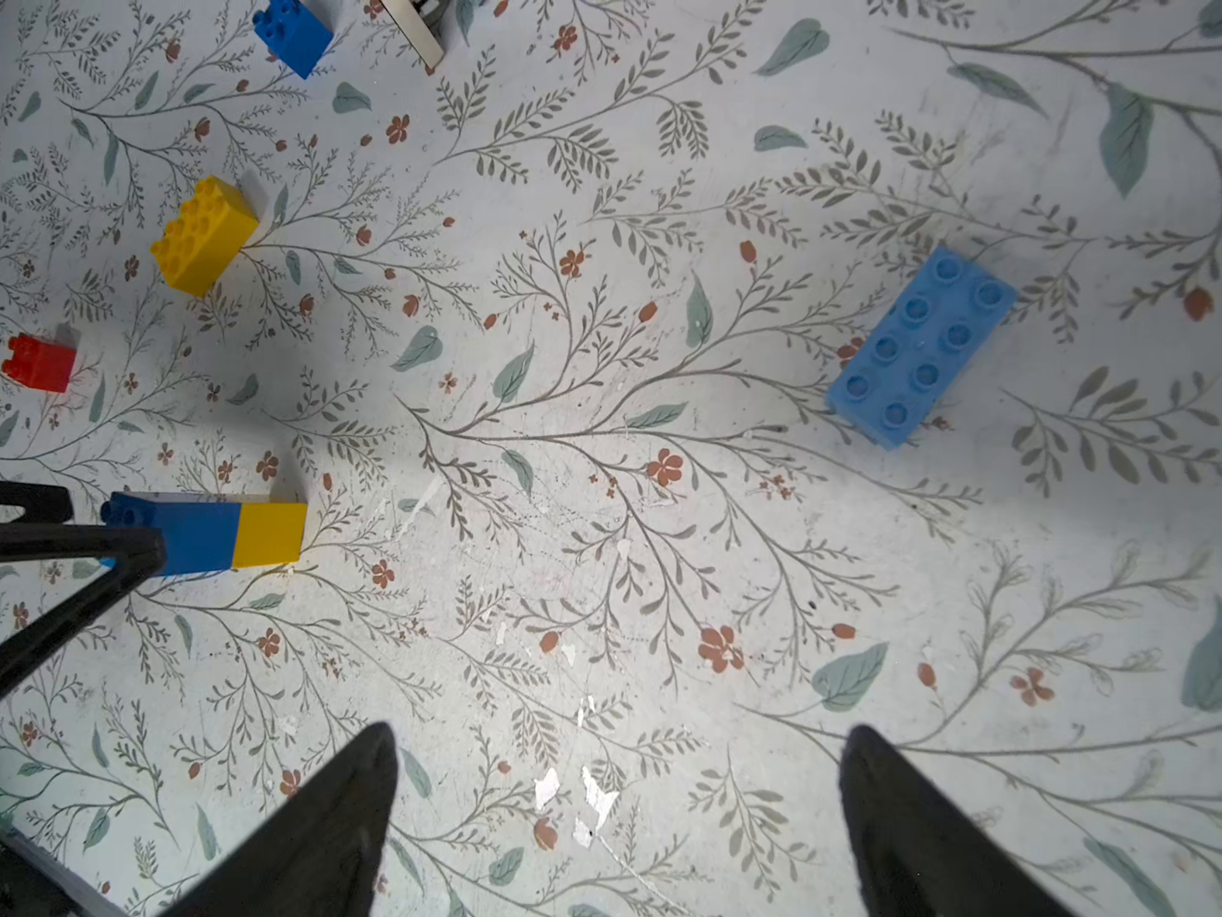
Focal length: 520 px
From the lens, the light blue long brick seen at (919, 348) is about nineteen centimetres away.
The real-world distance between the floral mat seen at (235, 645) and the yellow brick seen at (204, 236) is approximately twenty-three centimetres.
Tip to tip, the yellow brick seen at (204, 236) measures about seven centimetres.
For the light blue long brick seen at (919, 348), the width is three centimetres.
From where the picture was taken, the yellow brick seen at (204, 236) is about thirty-two centimetres away.
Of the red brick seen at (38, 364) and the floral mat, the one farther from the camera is the red brick.
